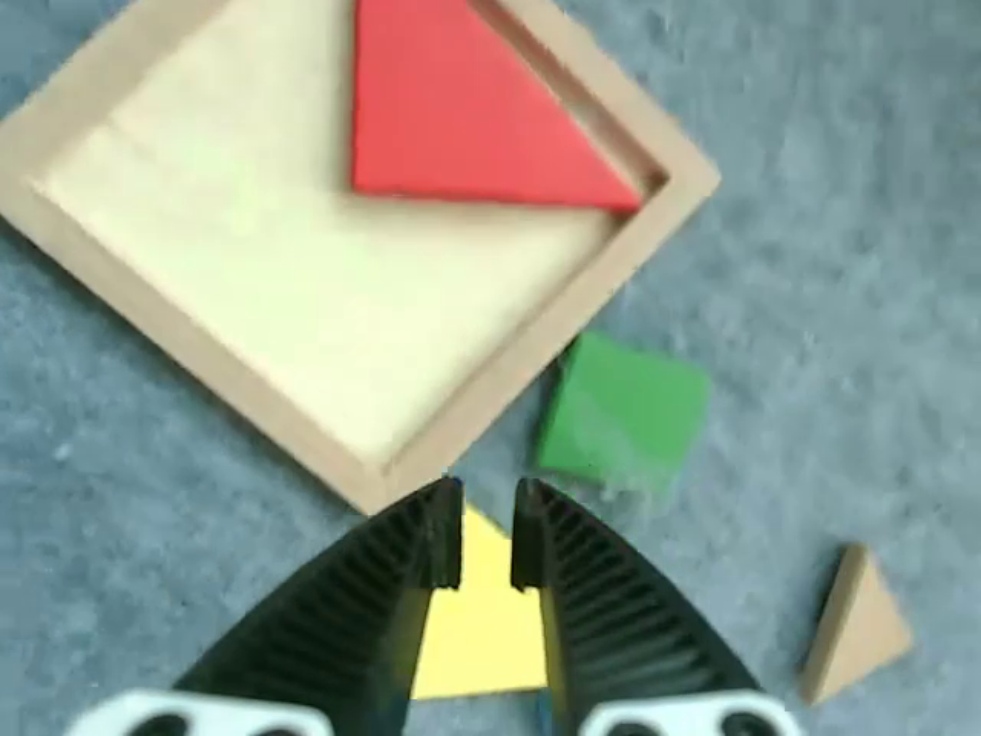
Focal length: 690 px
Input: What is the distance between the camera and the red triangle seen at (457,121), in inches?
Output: The red triangle seen at (457,121) sits about 6.1 in away.
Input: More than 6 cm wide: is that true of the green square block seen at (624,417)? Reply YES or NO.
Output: NO.
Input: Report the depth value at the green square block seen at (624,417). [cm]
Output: The camera is 16.8 cm from the green square block seen at (624,417).
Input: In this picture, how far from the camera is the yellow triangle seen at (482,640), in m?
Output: 0.174 m.
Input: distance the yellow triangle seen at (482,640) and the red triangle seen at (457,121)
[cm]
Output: The distance is about 12.5 cm.
